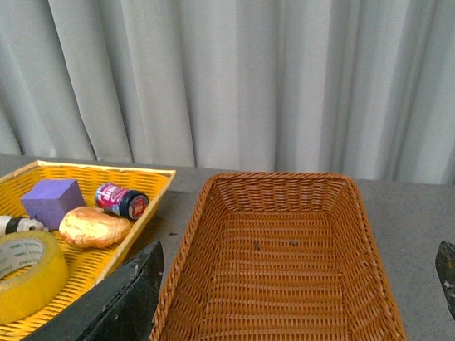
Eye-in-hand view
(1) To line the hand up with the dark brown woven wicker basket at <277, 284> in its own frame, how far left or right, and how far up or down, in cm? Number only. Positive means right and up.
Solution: [0.6, -25.6]
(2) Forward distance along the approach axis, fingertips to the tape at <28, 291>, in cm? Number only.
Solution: 17.8
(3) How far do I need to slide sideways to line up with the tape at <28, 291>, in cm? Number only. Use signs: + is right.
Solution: -27.8
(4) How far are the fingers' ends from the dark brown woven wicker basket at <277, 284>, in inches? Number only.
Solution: 13.1
